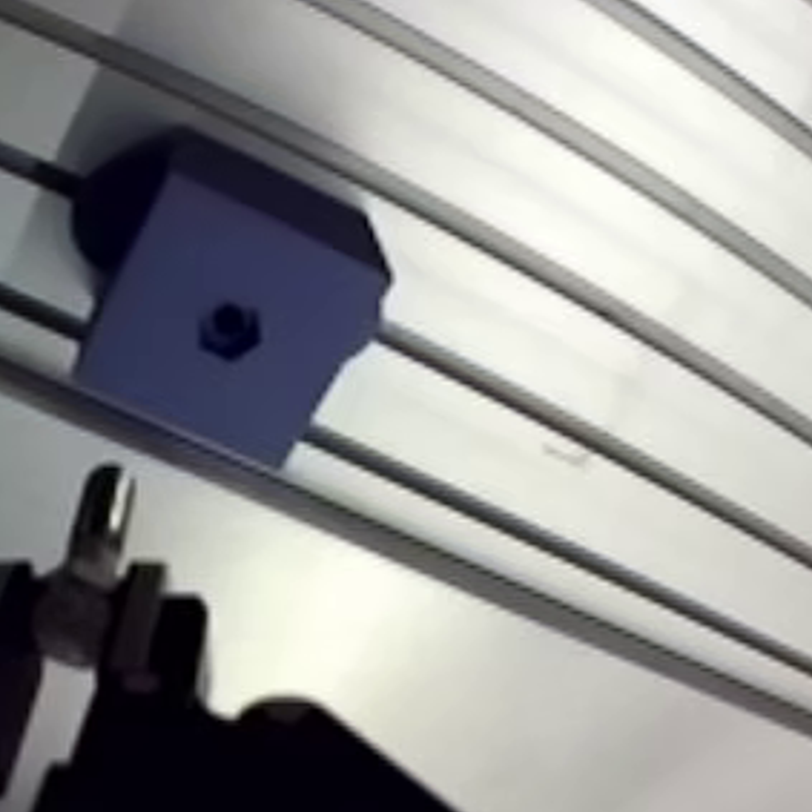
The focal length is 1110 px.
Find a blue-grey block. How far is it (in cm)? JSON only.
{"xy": [242, 288], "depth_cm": 32.5}
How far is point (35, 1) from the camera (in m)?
0.340
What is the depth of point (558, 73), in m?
0.360
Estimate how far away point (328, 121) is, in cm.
36.7
